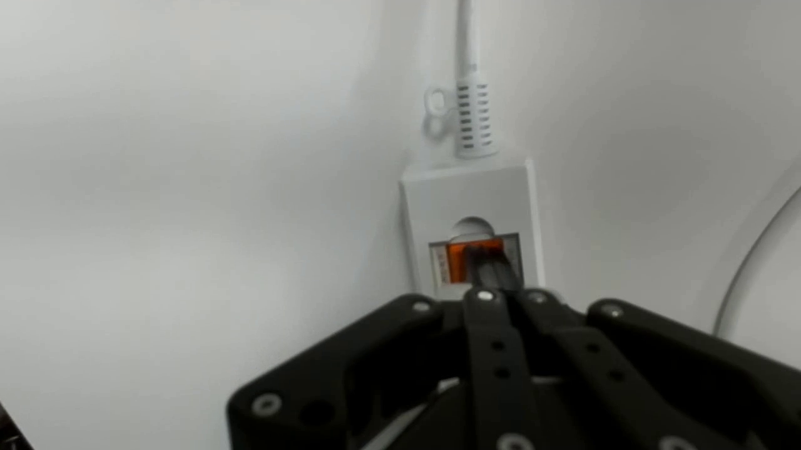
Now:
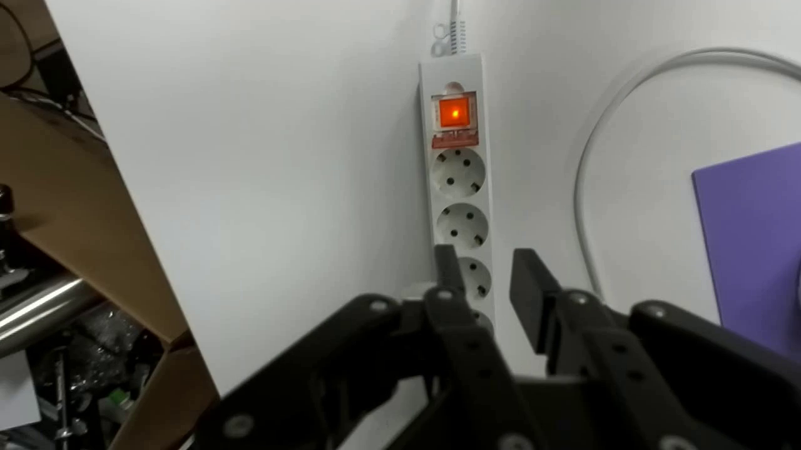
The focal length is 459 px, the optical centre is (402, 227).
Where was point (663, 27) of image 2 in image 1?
out of view
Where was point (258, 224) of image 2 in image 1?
[171, 402]
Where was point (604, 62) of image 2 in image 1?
[760, 136]
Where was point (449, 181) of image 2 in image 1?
hidden
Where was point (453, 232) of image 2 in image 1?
hidden
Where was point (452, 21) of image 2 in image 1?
[461, 84]
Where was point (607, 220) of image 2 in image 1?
hidden
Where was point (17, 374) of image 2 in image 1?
out of view
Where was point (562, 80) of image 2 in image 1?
[673, 172]
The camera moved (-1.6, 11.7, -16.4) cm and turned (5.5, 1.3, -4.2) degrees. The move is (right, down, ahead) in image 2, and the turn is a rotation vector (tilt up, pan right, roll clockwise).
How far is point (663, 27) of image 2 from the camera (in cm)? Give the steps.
Match in image 1: out of view, so can't triangulate
Depth ≈ 33.9 cm
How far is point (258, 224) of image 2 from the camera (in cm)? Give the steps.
Match in image 1: (171, 402)
Lens distortion: small
Corrected for the turn = (171, 402) rotated by (-5.5, -1.3, 4.2) degrees = (133, 438)
Parallax in y = 438 − 224 = 214 px
Pixels from centre = 438 − 227 = 211 px
Depth = (focal length × move down − pixels from centre × move ahead) / parallax = (459 × 11.7 − 211 × (-16.4)) / 214 = (5370.3 − (-3460.4)) / 214 = 8830.7 / 214 = 41.3 cm
